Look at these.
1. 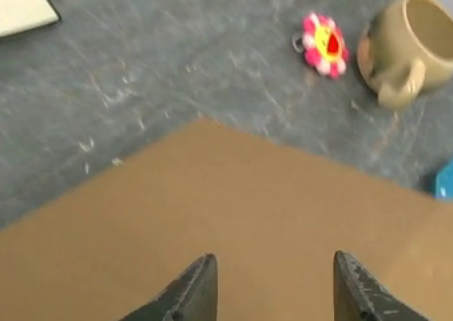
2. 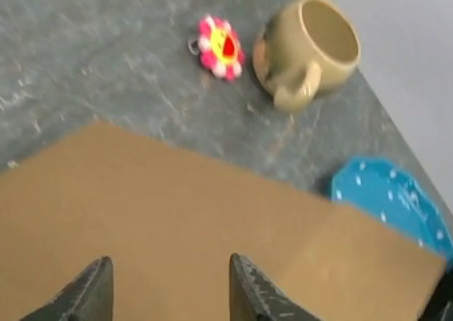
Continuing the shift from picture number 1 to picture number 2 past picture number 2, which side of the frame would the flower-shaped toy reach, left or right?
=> left
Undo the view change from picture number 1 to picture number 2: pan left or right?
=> left
